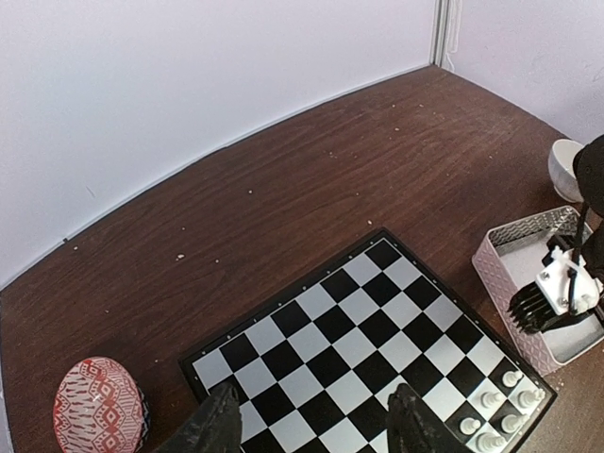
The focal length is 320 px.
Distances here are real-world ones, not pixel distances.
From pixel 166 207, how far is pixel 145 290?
0.147m

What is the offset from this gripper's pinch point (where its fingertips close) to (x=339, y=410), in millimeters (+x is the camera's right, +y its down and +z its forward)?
(25, 103, 162)

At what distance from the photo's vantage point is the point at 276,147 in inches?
20.52

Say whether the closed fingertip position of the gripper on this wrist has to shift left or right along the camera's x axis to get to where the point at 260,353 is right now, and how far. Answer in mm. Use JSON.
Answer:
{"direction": "left", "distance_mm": 50}

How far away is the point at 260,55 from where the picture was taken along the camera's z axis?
0.487 m

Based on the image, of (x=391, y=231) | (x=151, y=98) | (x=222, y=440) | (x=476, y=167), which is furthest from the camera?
(x=476, y=167)

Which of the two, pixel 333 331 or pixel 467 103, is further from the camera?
pixel 467 103

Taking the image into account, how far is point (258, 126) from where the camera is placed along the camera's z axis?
0.577 meters

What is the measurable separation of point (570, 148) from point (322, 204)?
1.410 feet

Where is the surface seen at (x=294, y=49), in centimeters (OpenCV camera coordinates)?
(-2.8, -34.3, 51.7)

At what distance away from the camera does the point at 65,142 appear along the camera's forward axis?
36.9 centimetres

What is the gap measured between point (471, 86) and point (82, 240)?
2.854ft

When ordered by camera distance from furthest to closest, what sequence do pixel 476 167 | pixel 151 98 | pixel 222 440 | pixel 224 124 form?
pixel 224 124 > pixel 476 167 > pixel 151 98 > pixel 222 440

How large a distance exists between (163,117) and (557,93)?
0.817 m

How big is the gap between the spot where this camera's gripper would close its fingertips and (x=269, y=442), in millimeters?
201

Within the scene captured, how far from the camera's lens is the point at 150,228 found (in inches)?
17.00

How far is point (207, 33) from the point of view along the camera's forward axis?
0.407m

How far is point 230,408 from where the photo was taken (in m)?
0.088

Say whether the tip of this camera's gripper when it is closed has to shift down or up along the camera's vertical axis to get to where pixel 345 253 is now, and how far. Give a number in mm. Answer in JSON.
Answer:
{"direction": "up", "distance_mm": 32}

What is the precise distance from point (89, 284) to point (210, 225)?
0.205 meters

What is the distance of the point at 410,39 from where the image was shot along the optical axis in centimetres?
65.8

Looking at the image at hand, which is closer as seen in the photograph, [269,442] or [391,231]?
[269,442]

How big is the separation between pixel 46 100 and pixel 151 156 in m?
0.205

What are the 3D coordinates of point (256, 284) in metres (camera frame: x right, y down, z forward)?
(-0.063, 0.056, 0.362)

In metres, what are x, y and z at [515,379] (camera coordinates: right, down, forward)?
(0.202, 0.141, 0.246)

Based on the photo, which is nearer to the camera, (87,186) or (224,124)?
(87,186)

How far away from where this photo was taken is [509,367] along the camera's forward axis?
10.09 inches
